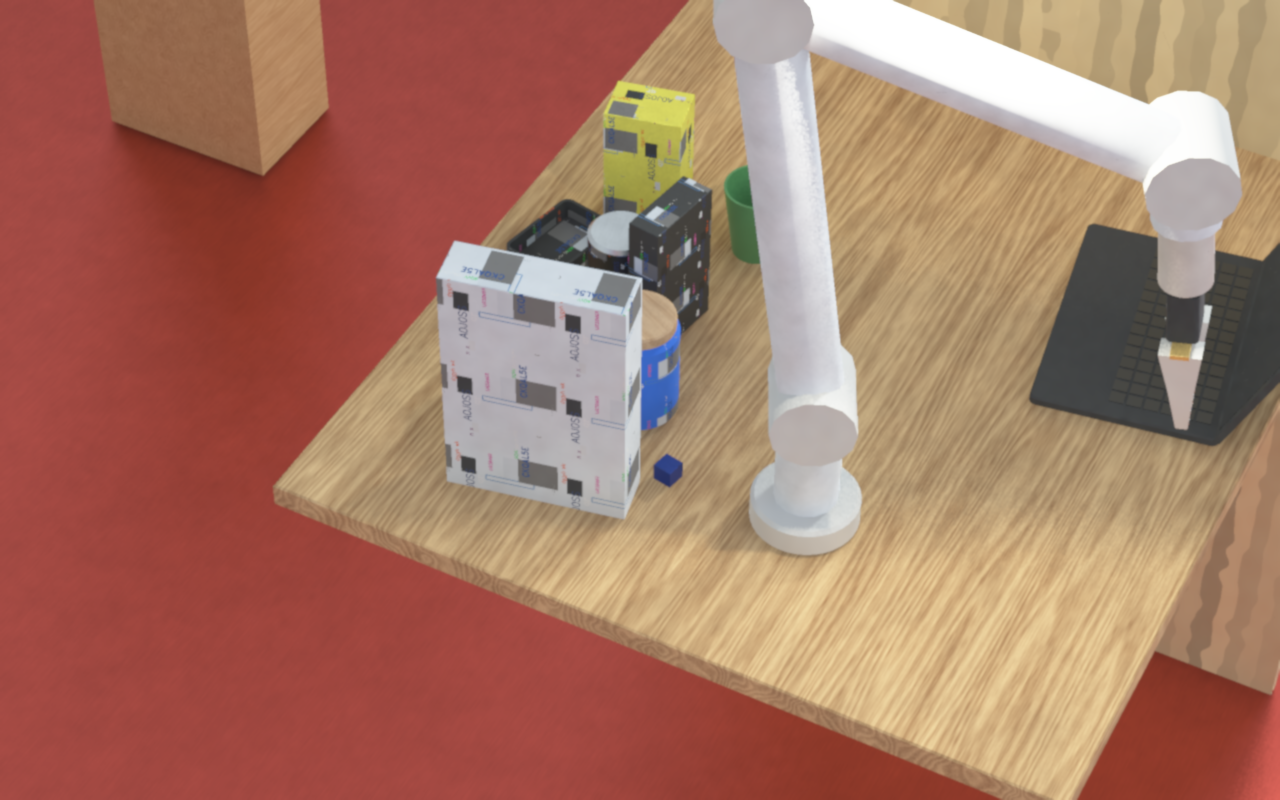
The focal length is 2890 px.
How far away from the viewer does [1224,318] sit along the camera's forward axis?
3.212 metres

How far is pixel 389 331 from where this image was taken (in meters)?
4.529

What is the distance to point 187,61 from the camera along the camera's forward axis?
4.697 m

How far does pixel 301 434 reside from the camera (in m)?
4.365

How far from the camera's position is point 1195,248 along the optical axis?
2.700 meters

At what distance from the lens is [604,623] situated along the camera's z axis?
2908mm

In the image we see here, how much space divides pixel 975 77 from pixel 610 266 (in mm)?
688

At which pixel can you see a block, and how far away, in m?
(668,470), 3.023 m

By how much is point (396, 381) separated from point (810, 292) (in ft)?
1.943

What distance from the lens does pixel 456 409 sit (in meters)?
2.958

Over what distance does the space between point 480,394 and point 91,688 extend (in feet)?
4.251

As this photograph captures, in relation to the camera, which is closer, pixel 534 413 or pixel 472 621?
pixel 534 413

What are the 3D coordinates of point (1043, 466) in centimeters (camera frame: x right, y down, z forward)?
(42.8, 7.1, 306.2)

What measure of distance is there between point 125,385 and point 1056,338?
176.9cm

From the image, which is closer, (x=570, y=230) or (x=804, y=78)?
(x=804, y=78)

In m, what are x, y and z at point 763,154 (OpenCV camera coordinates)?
(0.113, -0.224, 2.630)

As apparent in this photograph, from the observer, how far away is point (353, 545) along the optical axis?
4203 mm

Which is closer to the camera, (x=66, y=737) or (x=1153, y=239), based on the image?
(x=1153, y=239)
